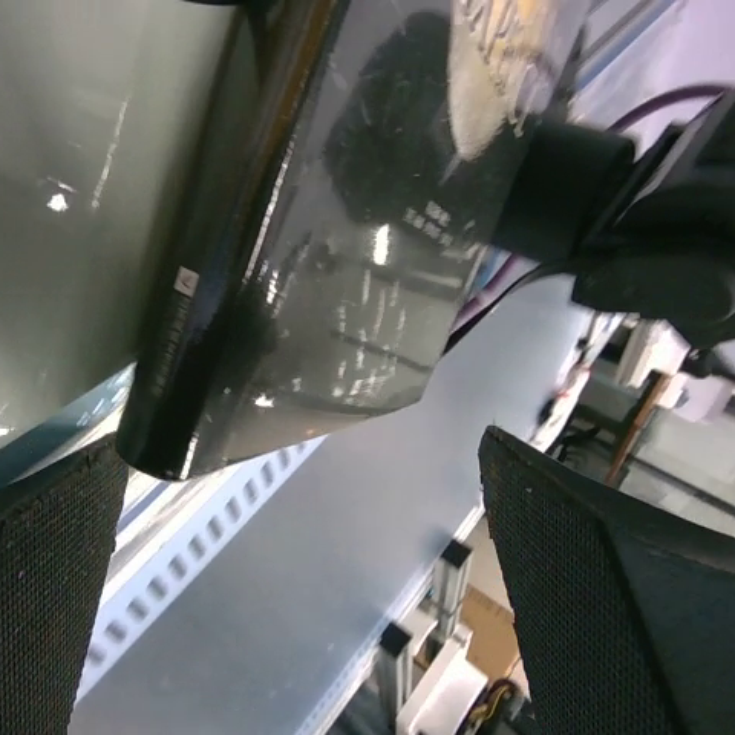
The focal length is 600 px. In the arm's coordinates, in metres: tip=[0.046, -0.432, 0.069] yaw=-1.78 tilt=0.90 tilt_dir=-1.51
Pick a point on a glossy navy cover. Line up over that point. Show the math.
Glossy navy cover: pixel (316, 284)
Going straight down, the gripper lands at: (143, 353)
Gap right in the picture ≈ 0.015 m
Gap up in the picture ≈ 0.037 m
Picture right, in the arm's axes = (cos(yaw), sin(yaw)) = (cos(-1.78), sin(-1.78)) = (-0.208, -0.978)
Picture up, in the arm's axes = (-sin(yaw), cos(yaw)) = (0.978, -0.208)
Move = gap right × picture right + gap up × picture up = 0.015 × (-0.208, -0.978) + 0.037 × (0.978, -0.208) = (0.033, -0.022) m
New position = tip + move = (0.046, -0.432) + (0.033, -0.022) = (0.079, -0.454) m
Length of the move = √(0.033² + (-0.022)²) = 0.040 m
Lined up before the move (within 0.02 m)? 0.040 ≥ 0.02, so no
